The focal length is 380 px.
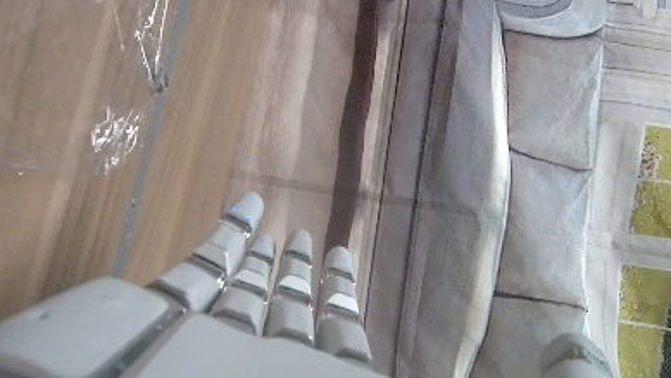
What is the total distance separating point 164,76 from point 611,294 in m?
0.631

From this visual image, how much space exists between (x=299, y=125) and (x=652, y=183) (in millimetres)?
513

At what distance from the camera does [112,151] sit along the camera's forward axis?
8.95 inches

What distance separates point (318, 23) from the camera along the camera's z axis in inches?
23.08

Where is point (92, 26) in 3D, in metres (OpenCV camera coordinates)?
(-0.118, -0.071, 0.193)

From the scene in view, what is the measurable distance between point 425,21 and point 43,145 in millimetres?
513

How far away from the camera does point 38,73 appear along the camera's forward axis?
0.531 feet

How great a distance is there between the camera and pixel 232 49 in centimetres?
43.9

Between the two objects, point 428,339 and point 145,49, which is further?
point 428,339

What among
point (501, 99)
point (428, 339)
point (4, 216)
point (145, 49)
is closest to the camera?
point (4, 216)

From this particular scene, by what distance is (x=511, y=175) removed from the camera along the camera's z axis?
54.3cm

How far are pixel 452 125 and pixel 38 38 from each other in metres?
0.477

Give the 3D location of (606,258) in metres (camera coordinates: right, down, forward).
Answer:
(0.396, 0.097, 0.570)

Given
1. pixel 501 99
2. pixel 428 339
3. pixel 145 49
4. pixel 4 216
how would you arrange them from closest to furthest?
pixel 4 216 → pixel 145 49 → pixel 428 339 → pixel 501 99

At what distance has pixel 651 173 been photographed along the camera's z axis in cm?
57.7

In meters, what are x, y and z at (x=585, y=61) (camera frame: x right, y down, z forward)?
(0.370, -0.170, 0.615)

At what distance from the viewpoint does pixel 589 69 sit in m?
0.614

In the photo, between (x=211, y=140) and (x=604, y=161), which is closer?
(x=211, y=140)

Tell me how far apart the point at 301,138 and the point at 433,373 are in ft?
1.163

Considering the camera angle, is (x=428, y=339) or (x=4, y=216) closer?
(x=4, y=216)

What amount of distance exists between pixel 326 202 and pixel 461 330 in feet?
0.810

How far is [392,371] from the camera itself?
503 millimetres

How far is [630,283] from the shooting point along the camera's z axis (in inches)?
22.20
